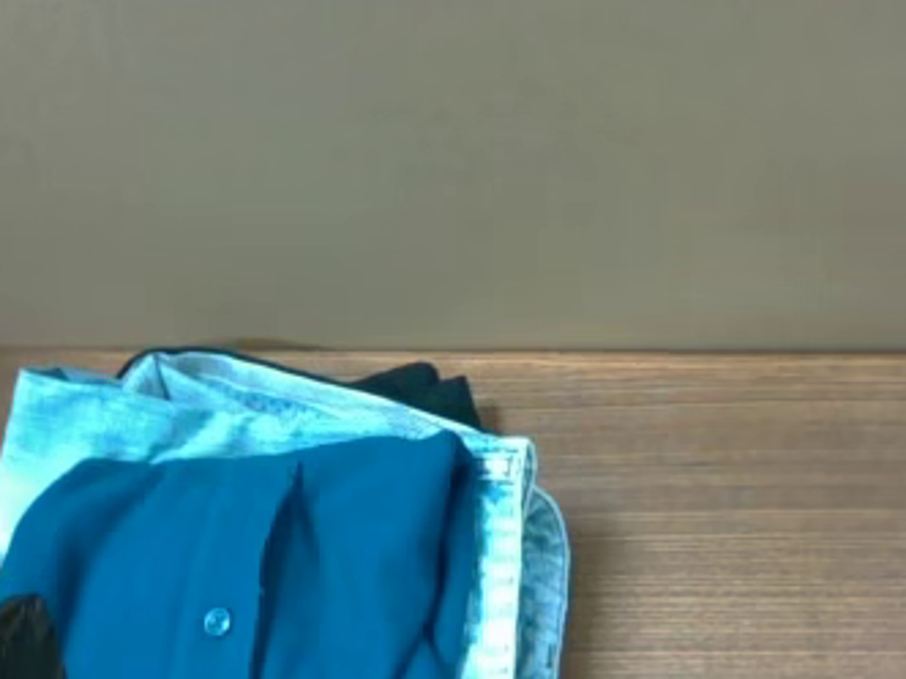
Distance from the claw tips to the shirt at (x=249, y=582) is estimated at 11 inches.
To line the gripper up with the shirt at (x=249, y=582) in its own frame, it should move 4 inches to the left and 7 inches down.
